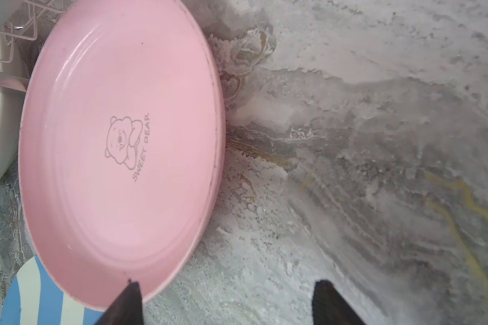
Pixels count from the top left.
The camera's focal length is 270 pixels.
fingers to the pink plate at [121, 140] forward along the gripper's pointing direction: 13 cm
gripper lateral delta to the pink plate at [121, 140]: left: 8 cm
